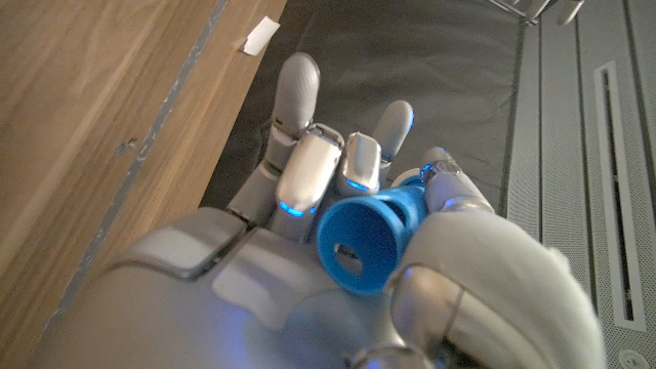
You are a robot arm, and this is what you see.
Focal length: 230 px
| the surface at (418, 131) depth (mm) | 670 |
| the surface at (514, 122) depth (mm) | 781 |
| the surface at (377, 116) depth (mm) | 640 |
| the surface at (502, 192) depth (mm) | 732 |
